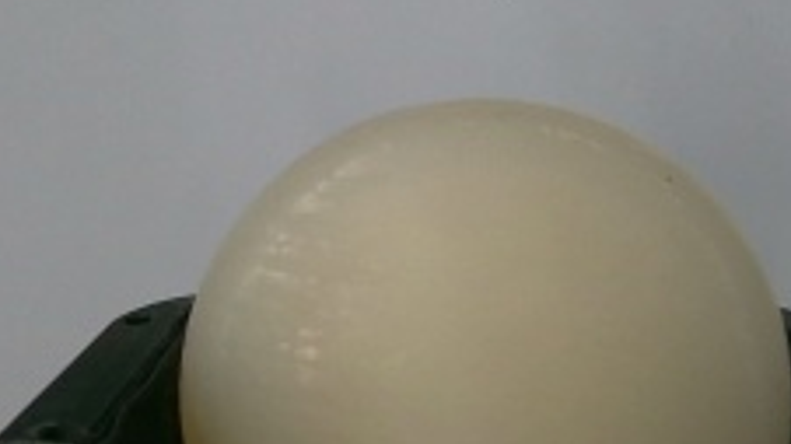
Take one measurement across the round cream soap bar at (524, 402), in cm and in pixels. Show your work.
Physical size ≈ 6.2 cm
Endpoints: (183, 402), (789, 402)
Apparent size = 789 − 183 = 606 px
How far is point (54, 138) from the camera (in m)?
0.174
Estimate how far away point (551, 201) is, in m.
0.071
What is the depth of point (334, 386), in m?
0.072
